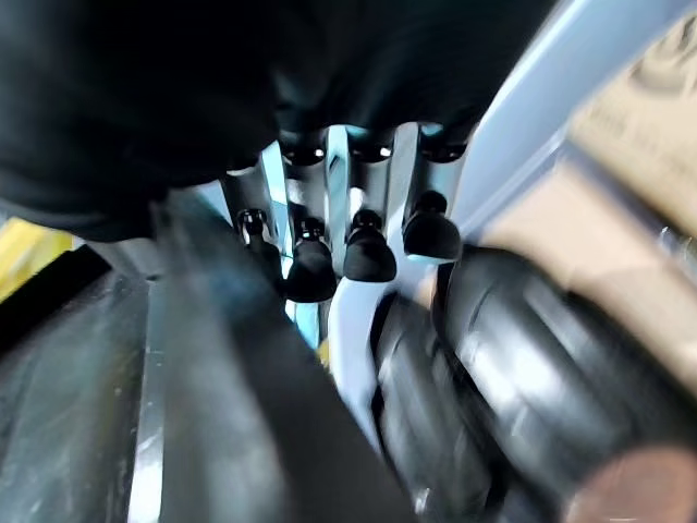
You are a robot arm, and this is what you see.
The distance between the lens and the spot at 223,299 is 3.1 in.
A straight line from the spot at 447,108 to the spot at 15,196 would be 3.3 in long.
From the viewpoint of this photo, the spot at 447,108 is 2.9 in away.
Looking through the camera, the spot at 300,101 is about 2.4 in away.
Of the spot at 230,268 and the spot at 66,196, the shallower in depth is the spot at 66,196.
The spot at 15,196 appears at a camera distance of 2.4 in.
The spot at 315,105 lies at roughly 2.5 in from the camera.
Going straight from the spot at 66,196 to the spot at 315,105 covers 1.9 in.
